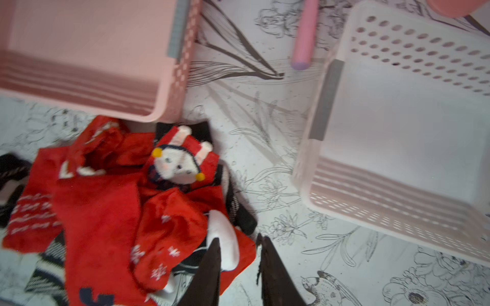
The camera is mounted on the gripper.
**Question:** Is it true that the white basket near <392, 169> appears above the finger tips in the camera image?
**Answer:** yes

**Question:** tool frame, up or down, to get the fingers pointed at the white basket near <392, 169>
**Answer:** down

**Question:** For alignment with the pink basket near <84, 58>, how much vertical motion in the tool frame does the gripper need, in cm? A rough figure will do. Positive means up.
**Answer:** 9

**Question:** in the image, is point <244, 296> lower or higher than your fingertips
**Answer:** lower

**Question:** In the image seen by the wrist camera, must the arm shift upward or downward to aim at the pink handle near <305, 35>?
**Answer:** up

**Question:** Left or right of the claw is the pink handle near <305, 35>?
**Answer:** right

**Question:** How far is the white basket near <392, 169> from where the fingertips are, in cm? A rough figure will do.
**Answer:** 27

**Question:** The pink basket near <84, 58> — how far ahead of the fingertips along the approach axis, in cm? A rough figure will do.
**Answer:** 22

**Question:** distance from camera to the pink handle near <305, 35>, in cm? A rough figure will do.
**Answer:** 23

